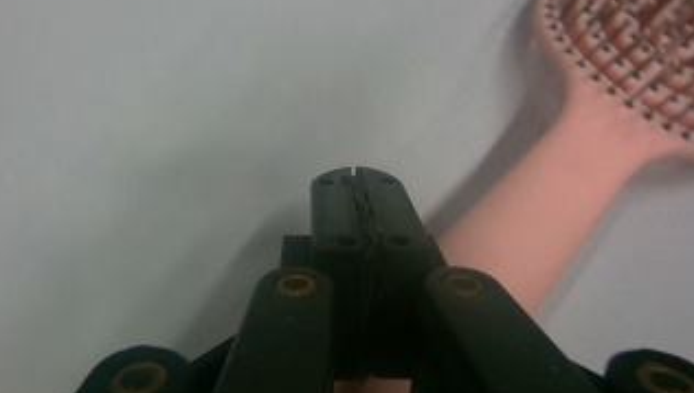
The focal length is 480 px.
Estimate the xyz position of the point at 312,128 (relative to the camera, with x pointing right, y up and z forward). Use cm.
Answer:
(-1.0, 1.9, 13.5)

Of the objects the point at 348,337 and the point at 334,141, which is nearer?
the point at 348,337

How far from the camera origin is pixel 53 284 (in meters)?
0.119

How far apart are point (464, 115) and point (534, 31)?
32mm

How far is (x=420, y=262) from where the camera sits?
0.266ft

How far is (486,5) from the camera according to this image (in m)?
0.149

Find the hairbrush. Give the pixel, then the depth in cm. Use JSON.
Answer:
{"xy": [659, 29], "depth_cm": 12.0}

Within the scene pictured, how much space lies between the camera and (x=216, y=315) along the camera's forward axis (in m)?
0.119

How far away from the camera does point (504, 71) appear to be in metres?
0.143

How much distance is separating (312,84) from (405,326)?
82 millimetres

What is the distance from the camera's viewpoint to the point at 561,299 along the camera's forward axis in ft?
0.388

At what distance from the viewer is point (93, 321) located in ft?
0.383

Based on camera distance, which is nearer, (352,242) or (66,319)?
(352,242)

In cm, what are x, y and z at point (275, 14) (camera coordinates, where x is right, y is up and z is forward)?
(-2.2, 5.6, 14.6)

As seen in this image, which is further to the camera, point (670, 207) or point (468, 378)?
point (670, 207)

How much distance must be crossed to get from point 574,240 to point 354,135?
6.1 centimetres

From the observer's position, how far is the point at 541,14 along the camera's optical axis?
13.0 centimetres

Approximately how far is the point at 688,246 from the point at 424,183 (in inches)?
2.71
